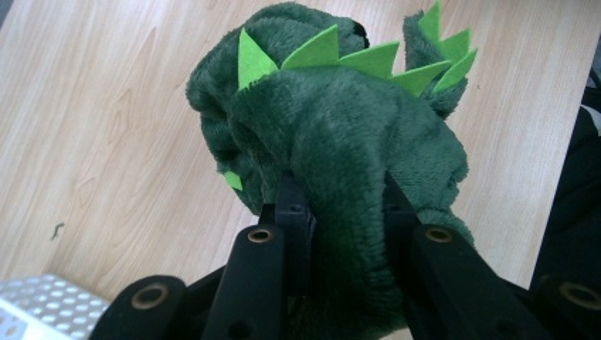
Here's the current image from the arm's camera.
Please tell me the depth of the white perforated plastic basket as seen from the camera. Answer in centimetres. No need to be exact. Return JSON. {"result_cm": 24}
